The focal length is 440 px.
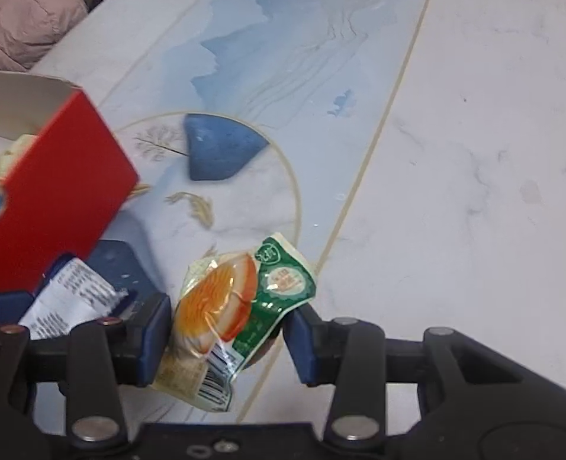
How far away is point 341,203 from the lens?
0.32 meters

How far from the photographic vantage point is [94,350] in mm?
81

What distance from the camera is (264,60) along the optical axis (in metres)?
0.42

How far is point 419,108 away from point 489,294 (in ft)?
0.56

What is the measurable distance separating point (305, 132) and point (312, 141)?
0.01 metres

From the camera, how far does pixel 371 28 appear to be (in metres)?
0.42

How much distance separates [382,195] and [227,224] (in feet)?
0.38

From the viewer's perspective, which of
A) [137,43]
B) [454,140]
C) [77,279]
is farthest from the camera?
[137,43]

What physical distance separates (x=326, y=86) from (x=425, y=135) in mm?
104

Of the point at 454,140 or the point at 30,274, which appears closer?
the point at 30,274

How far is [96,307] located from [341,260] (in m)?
0.17

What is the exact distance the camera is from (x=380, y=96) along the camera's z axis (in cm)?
36.8

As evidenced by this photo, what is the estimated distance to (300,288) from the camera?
13.3 centimetres

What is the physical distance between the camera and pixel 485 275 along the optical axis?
271mm

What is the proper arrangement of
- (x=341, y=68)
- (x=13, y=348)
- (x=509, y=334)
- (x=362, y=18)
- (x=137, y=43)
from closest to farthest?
(x=13, y=348) → (x=509, y=334) → (x=341, y=68) → (x=362, y=18) → (x=137, y=43)

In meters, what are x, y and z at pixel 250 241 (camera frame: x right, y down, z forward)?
(-0.023, 0.008, 0.314)

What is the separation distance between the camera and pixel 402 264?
286 millimetres

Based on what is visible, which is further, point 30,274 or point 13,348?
point 30,274

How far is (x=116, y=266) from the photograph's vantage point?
322 millimetres

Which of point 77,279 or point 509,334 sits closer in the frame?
point 77,279

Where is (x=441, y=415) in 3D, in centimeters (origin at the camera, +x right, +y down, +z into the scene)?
(2.5, 2.9, 6.2)

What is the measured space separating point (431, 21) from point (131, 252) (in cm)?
37.7

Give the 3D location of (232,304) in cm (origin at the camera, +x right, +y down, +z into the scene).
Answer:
(-1.4, 2.2, 12.8)
